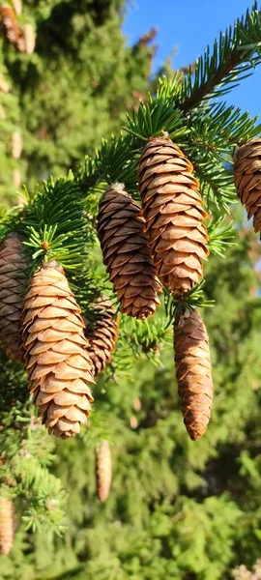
Q: How far away from the viewer does the large fir cone near (57,353) sit in centimeters? Digits only.
A: 40.9
Q: Estimate the distance between the camera and point (174,261). Use centimeters. Digits only.
A: 40.0
Q: Calculate the distance from point (250,39) to the large fir cone near (57,353). Use centimeters. Digits only.
A: 24.5
Q: How far away does point (250,39) sit from the point where this was shot in centimeters? Digits only.
A: 45.6
Q: Quick one: depth of point (207,133) in centimeters? Digits only.
A: 48.4
Q: Distance of point (170,223) from the lens in centimeters? Digits only.
A: 41.1
